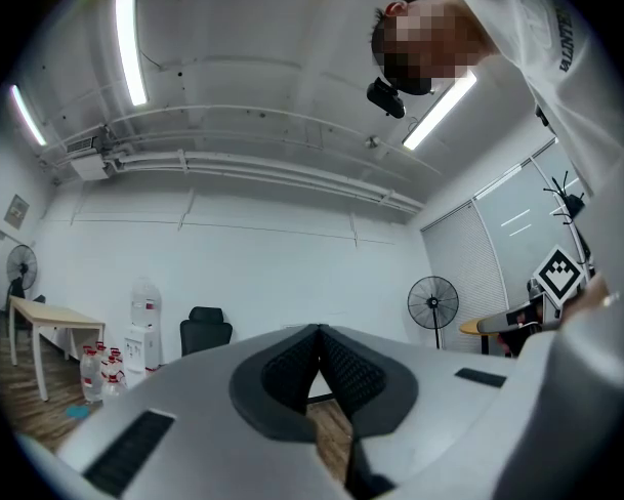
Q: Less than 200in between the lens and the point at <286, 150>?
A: yes
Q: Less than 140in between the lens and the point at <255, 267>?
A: yes
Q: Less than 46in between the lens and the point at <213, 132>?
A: no
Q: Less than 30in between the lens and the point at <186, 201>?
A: no
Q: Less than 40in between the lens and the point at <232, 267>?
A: no
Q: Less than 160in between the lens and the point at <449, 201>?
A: yes
